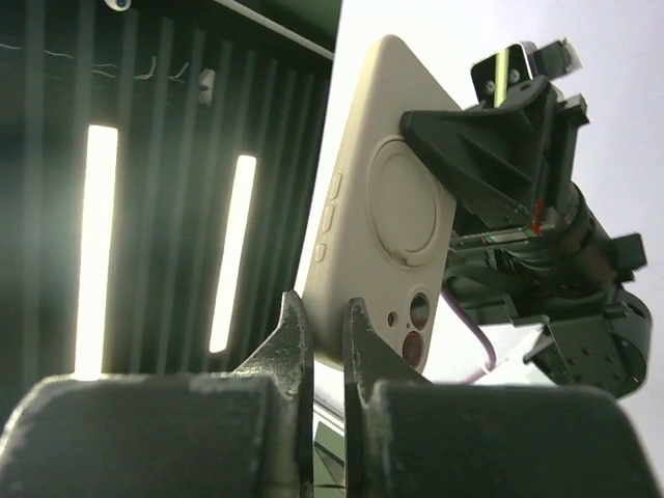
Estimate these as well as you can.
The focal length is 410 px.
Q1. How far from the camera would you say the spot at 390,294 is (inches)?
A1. 6.6

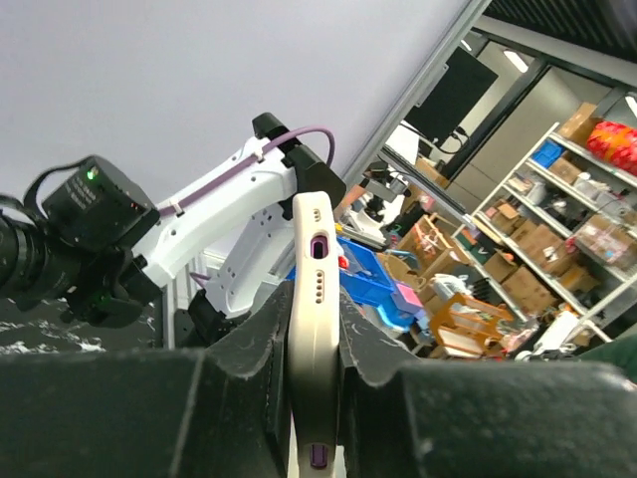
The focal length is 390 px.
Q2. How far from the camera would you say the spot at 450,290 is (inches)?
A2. 105.7

